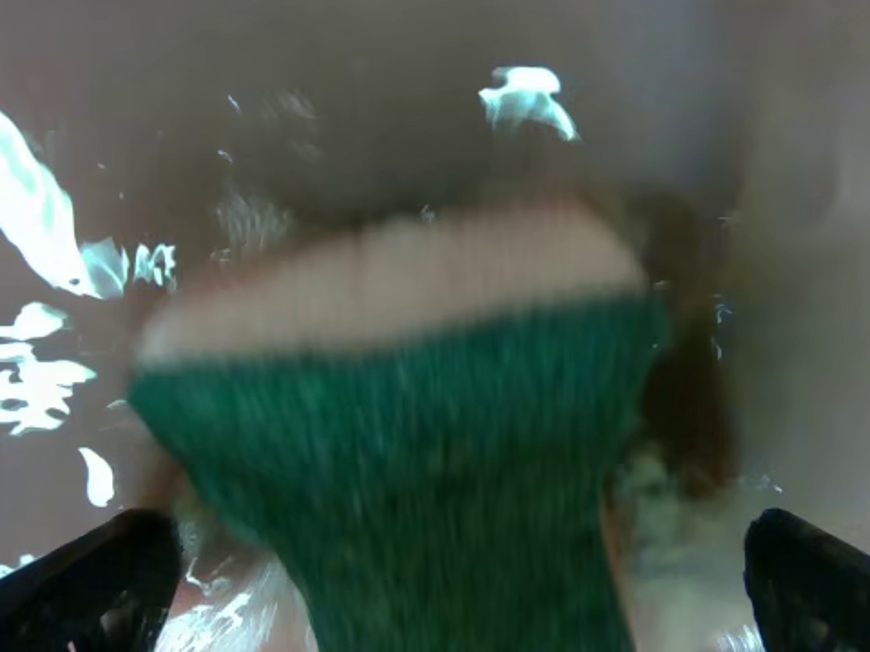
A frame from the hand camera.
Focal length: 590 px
Am I, at my fingertips, closer than 6 centimeters to the green scrub sponge at (408,435)? Write 1 for yes and 0 for no.
1
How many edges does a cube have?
A cube has 12 edges.
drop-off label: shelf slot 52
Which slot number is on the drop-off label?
The label says slot 52.
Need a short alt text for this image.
Blurry wrist-camera close-up over a shiny surface
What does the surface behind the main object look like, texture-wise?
It's smooth and glossy, with scattered bright, irregular reflections.
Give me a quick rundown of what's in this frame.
A blurry green object with a pale tan edge fills the middle of the view, in front of a shiny brownish-grey surface. Bright glare patches show up mostly on the left, and two dark gripper tips poke in at the lower left and lower right.
